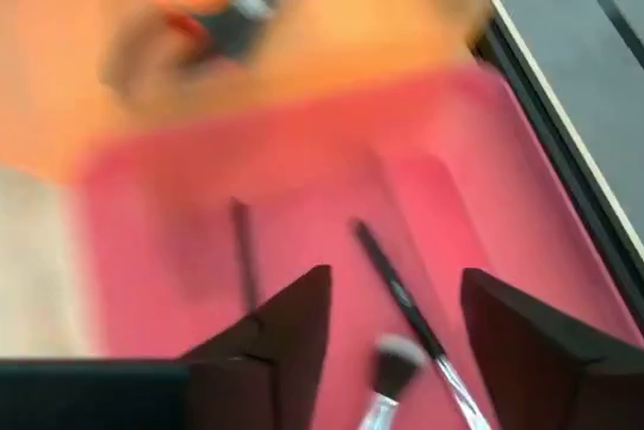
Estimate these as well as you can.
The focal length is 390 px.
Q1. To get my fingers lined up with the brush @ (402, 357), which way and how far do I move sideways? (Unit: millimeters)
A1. 10 mm to the right

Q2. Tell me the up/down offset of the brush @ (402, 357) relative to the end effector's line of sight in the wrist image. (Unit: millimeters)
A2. 77 mm down

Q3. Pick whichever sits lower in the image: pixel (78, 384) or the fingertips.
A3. pixel (78, 384)

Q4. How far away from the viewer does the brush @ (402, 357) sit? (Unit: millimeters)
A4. approximately 192 mm

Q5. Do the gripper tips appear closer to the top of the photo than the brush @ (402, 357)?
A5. yes

